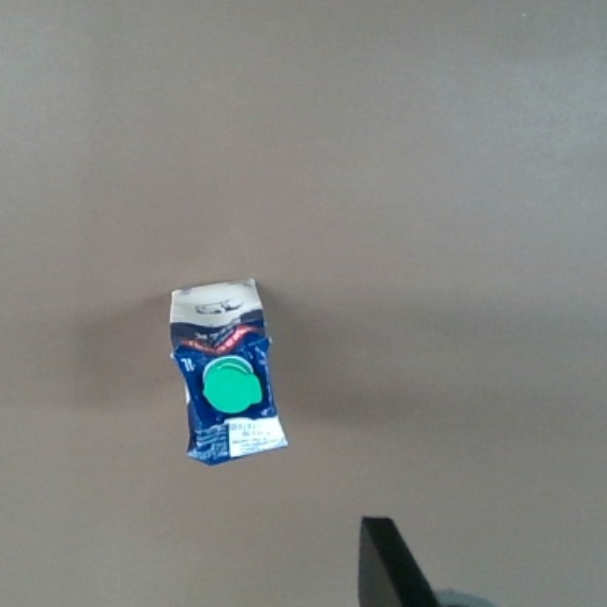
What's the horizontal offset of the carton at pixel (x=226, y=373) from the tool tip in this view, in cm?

1.6 cm right

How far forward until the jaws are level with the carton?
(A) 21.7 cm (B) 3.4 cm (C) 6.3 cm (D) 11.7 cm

A

